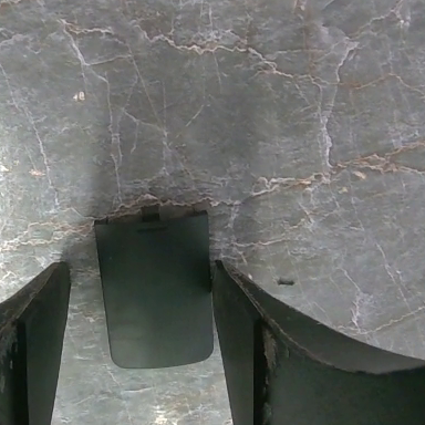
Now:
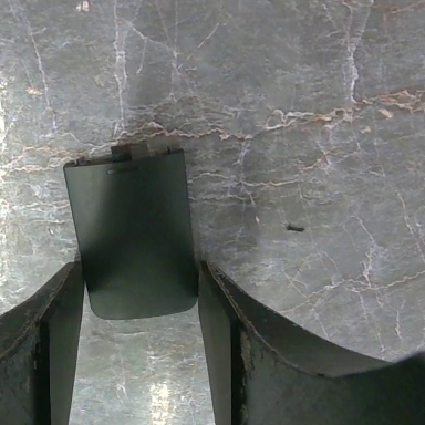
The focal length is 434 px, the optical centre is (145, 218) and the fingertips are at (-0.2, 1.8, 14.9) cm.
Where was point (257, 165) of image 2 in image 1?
[246, 227]
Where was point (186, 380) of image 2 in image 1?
out of view
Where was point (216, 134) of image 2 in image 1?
[207, 202]
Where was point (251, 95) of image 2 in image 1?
[237, 166]
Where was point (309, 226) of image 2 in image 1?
[298, 279]
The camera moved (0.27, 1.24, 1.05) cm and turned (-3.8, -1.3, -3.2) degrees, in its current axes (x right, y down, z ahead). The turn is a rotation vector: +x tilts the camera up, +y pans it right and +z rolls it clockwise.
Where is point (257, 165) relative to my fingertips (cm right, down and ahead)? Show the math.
Match in image 1: (246, 227)
Lens distortion: small
Corrected for the turn = (246, 227) rotated by (3.8, 1.3, 3.2) degrees = (257, 204)
Shift in y = 204 - 165 = 39 px
Pixels from centre = 204 - 218 = -14 px
Depth = (focal length * move down - pixels from centre * move ahead) / shift = (434 * 1.24 - (-14) * 1.05) / 39 = (538.16 - (-14.7)) / 39 = 552.86 / 39 = 14.2 cm
Right of the camera = (x - centre x) * depth / focal length = (257 - 145) * 14.2 / 434 = 3.7 cm
Down from the camera = (y - centre y) * depth / focal length = (165 - 218) * 14.2 / 434 = -1.7 cm
Offset = (right, down, depth) - fingertips = (3.7, -1.7, 14.2) - (-0.2, 1.8, 14.9) = (3.9, -3.5, -0.7) cm
If I closed now, would that point be between the fingertips? no
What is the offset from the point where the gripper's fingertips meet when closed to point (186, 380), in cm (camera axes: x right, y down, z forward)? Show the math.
Match in image 1: out of view, so can't triangulate
Depth ≈ 16.9 cm
Right of the camera = (x - centre x) * depth / focal length = (186 - 145) * 16.9 / 434 = 1.6 cm
Down from the camera = (y - centre y) * depth / focal length = (380 - 218) * 16.9 / 434 = 6.3 cm
Offset = (right, down, depth) - fingertips = (1.6, 6.3, 16.9) - (-0.2, 1.8, 14.9) = (1.8, 4.5, 2.0) cm
If I closed now, would that point be between the fingertips? no
